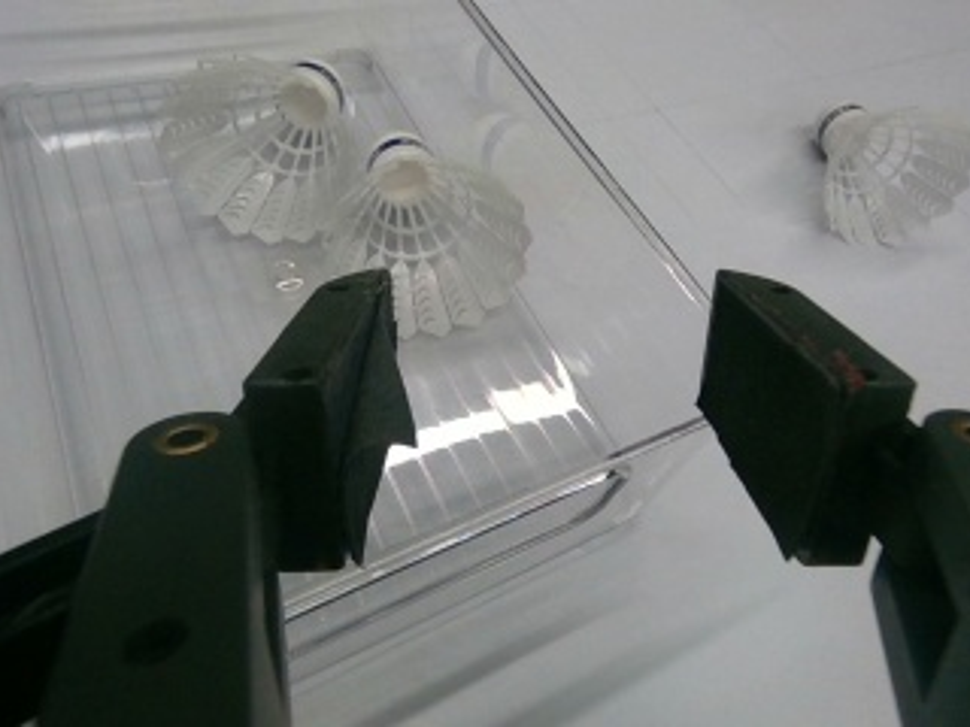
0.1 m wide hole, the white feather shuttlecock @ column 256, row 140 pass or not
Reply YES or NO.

YES

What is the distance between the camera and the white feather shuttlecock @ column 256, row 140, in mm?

Roughly 248 mm from the viewpoint.

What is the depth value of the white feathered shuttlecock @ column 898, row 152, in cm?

The camera is 30.1 cm from the white feathered shuttlecock @ column 898, row 152.

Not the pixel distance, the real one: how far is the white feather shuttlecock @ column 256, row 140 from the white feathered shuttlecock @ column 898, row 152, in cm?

About 27.9 cm.

